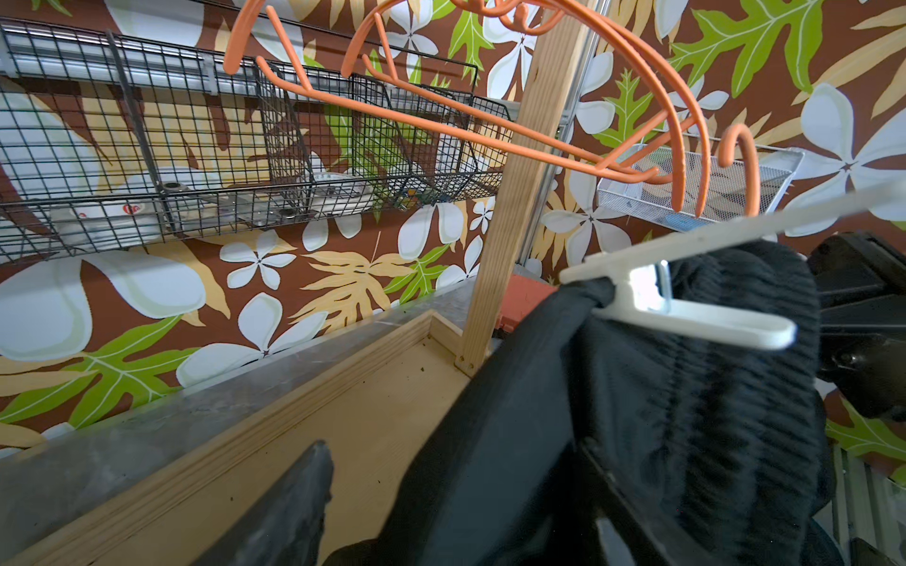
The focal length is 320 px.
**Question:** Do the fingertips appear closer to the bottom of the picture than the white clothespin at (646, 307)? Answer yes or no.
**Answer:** Yes.

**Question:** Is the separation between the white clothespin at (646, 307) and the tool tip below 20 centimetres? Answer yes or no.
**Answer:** Yes.

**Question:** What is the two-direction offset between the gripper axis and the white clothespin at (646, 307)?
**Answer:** 5.7 centimetres right, then 4.0 centimetres up.

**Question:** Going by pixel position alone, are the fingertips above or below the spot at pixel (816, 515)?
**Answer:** Above.

